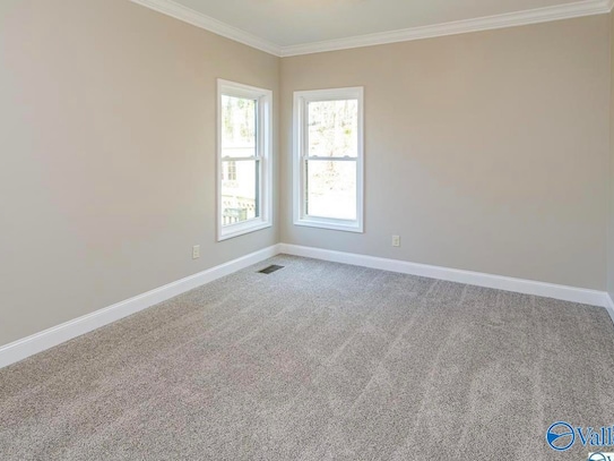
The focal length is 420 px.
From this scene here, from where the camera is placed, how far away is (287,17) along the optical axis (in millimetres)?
3990

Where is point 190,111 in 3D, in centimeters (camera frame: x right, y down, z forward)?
(-110, -112, 395)

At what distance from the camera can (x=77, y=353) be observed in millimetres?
2803

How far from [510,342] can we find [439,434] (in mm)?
1318

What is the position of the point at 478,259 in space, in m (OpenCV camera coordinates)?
(1.74, 0.30, 4.36)

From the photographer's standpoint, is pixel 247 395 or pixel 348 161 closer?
pixel 247 395

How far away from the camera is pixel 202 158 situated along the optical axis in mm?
4157

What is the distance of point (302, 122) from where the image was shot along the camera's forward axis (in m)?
5.25

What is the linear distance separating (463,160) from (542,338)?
1895 mm

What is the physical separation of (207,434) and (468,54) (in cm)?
398

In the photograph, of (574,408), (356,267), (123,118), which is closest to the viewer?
(574,408)

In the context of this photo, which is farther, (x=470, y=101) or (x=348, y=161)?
(x=348, y=161)

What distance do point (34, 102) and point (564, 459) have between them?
3.49 meters

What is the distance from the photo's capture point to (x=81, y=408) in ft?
7.22

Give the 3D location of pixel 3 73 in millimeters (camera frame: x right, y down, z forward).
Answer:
(-1824, -946, 2493)

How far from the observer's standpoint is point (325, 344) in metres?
2.99

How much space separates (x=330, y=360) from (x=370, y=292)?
1.44m

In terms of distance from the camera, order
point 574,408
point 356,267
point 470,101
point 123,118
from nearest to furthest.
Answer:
1. point 574,408
2. point 123,118
3. point 470,101
4. point 356,267

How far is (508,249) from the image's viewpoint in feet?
13.8

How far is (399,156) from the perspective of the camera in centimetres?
465

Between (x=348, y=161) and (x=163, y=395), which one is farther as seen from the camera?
(x=348, y=161)

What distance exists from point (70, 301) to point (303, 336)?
5.62 ft

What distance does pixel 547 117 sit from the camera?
3.87 m
